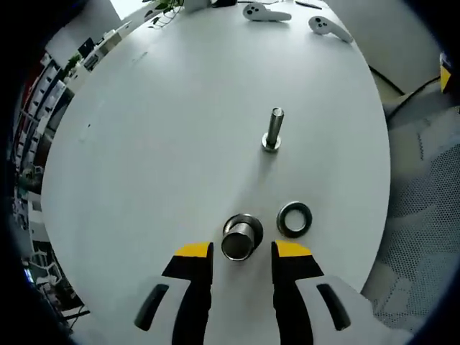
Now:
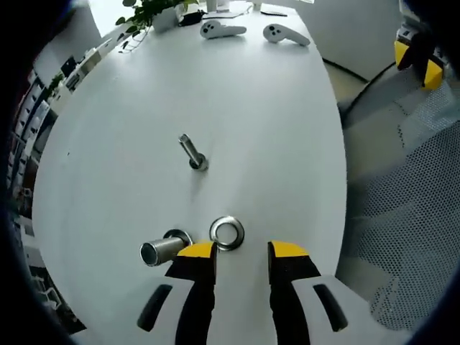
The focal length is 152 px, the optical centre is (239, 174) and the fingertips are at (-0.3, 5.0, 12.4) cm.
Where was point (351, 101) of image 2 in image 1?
[394, 105]
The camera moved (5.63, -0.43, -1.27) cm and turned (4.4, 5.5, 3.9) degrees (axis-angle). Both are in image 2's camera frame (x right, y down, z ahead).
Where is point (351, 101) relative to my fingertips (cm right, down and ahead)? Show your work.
Same point in image 1: (394, 105)
Lens distortion: too large to triangulate
Depth ≈ 18.7 cm
Right of the camera ≈ 19.2 cm
Down from the camera ≈ -12.6 cm
From the fingertips = (right, down, depth) - fingertips = (19.2, -12.6, 18.7) - (-0.3, 5.0, 12.4) = (19.5, -17.6, 6.3) cm
Would the fingertips close on that exact spot? no
